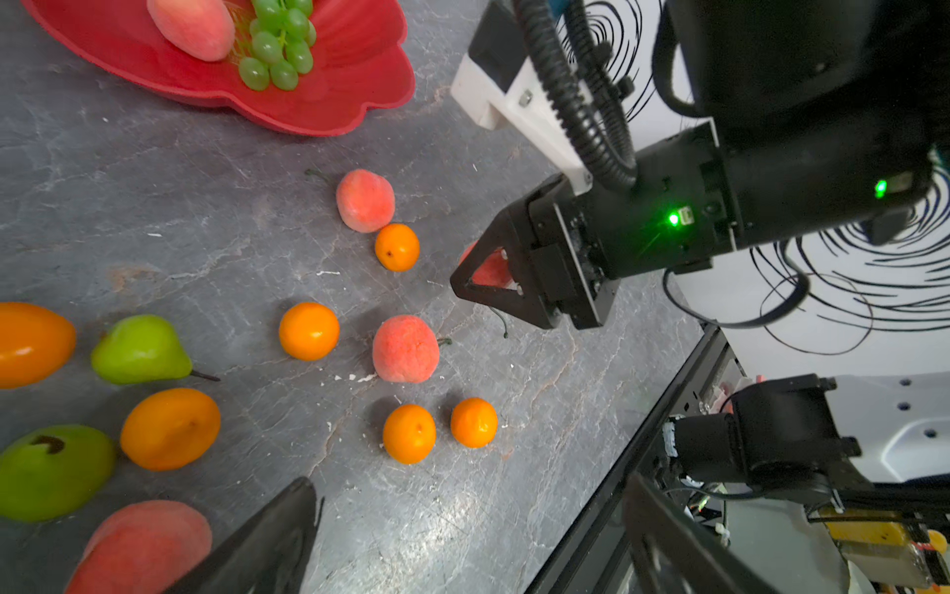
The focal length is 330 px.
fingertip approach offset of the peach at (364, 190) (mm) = 173
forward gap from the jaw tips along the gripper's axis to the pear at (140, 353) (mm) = 58
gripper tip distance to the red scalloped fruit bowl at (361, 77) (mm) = 316
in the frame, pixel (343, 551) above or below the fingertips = below
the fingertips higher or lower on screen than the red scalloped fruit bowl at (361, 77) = lower
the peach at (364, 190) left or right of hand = left
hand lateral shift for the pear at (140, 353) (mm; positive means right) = -145
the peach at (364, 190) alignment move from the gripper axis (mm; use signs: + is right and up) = (-73, 48)
